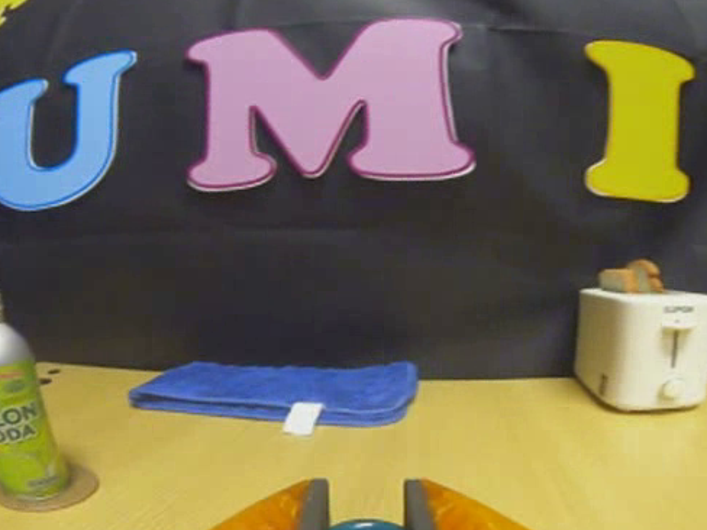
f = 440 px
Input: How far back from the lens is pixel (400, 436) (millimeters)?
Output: Close to 407 mm.
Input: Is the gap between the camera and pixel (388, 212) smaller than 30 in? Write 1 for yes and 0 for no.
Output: 1
